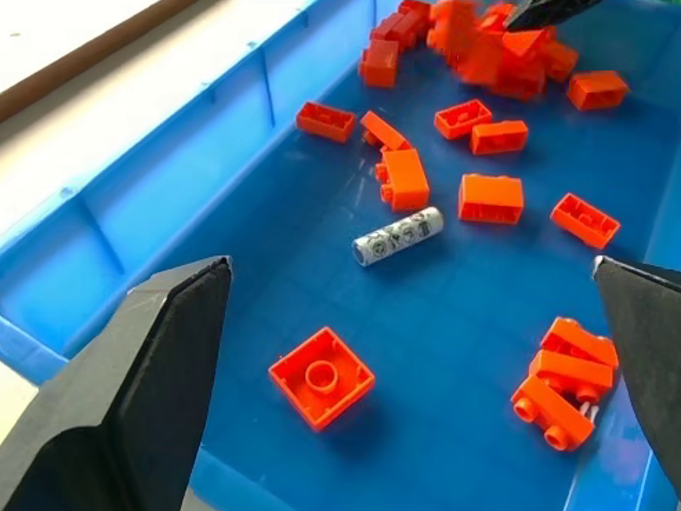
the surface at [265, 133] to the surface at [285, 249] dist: 3.0 inches
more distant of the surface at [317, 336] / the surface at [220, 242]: the surface at [220, 242]
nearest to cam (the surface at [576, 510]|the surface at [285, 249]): the surface at [576, 510]
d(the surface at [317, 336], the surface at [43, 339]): 4.3 inches
